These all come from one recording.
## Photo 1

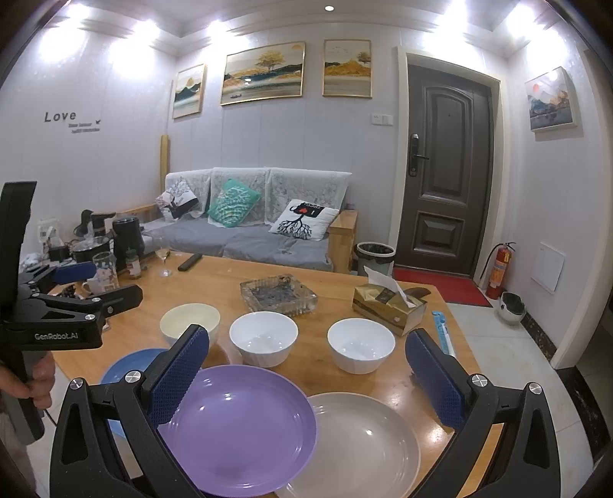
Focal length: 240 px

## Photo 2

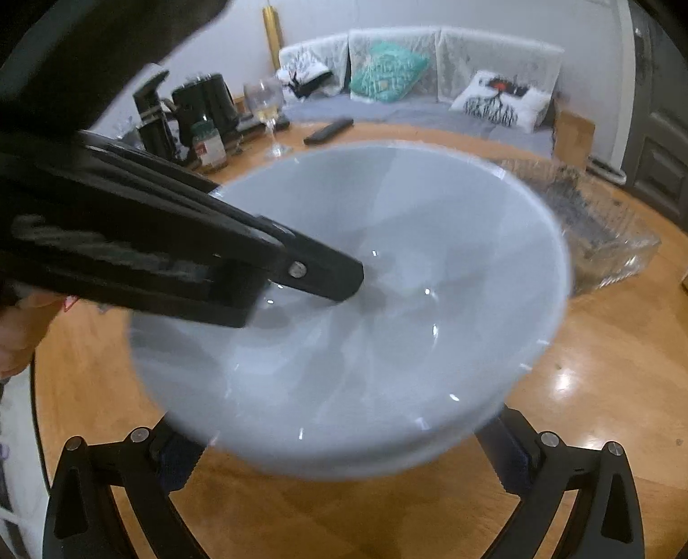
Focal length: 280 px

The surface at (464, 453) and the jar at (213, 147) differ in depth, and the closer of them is the surface at (464, 453).
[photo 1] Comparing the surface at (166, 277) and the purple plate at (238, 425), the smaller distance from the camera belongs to the purple plate at (238, 425).
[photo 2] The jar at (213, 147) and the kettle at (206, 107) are 0.148 m apart.
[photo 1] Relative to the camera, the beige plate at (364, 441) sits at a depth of 0.254 m.
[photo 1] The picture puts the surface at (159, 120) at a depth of 1.924 m.
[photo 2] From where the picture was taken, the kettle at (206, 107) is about 0.449 m away.
